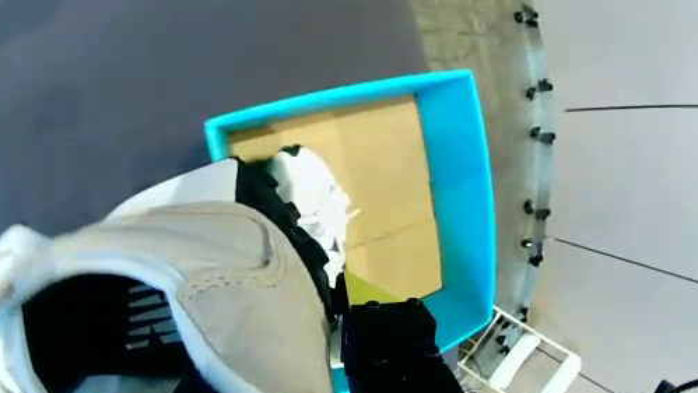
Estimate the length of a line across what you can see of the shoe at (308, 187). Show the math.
True size ≈ 13.8 cm
Endpoints: (286, 148), (345, 250)
Size in the image = √((345 - 286)² + (250 - 148)²) = 118 px
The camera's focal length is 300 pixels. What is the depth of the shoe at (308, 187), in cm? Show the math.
Depth = focal length · true size / size in the image = 300 · 13.8 / 118 = 35.1 cm
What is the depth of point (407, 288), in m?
0.46
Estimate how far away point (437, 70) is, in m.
1.33
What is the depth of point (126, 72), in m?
0.34
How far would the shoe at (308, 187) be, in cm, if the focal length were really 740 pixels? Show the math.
Depth = focal length · true size / size in the image = 740 · 13.8 / 118 = 86.5 cm
